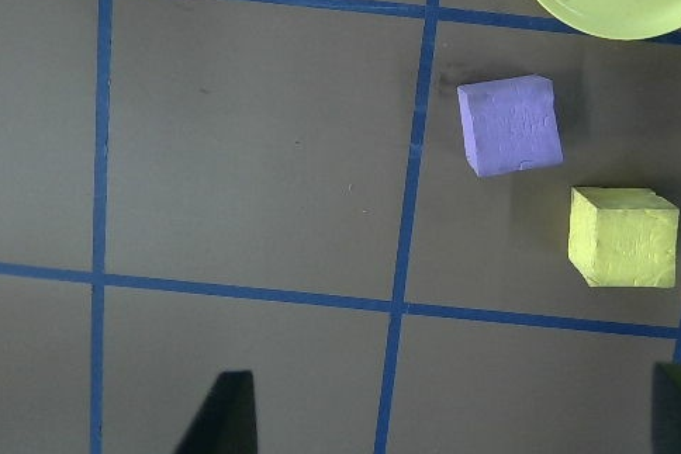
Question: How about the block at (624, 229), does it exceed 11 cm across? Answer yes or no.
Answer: no

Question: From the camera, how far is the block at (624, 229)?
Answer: about 464 mm

